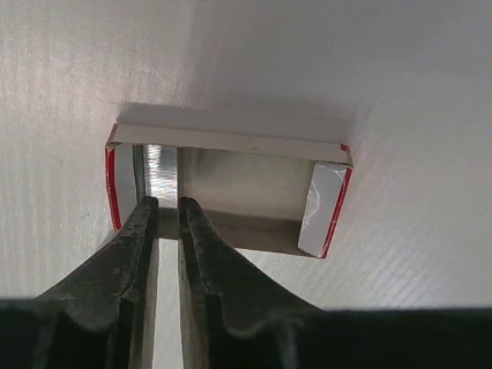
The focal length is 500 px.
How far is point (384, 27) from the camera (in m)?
0.12
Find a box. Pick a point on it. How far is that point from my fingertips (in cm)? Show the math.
Where the fingertips would meet: at (166, 205), depth ≈ 14.9 cm
Box: at (265, 182), depth ≈ 15.2 cm
Ahead = object depth - fingertip depth = 15.2 - 14.9 = 0.3 cm
Right of the fingertips ≈ 3.0 cm
Down from the fingertips ≈ -0.6 cm
Straight-line distance = √(ahead² + right² + down²) = √(0.3² + 3.0² + (-0.6)²) = 3.1 cm
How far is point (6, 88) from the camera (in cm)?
14.8
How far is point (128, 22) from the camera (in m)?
0.13
